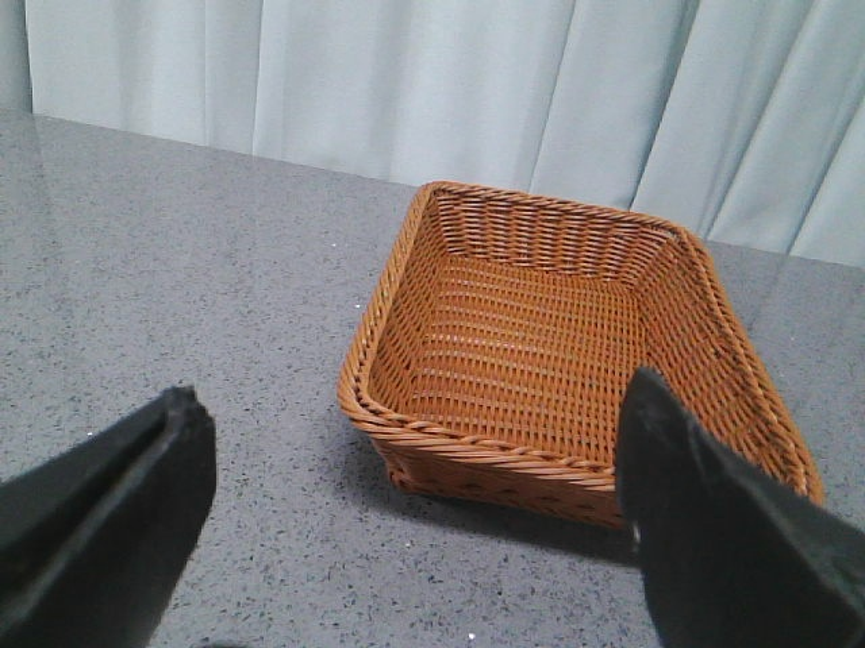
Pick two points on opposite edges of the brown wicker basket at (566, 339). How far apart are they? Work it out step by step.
True size: about 24.6 cm
Opposite edges: (360, 323), (780, 397)
Apparent size = sqrt((780 - 360)^2 + (397 - 323)^2) = 426 px
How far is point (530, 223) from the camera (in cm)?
59.1
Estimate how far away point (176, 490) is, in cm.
9.0
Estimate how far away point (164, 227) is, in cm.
58.2
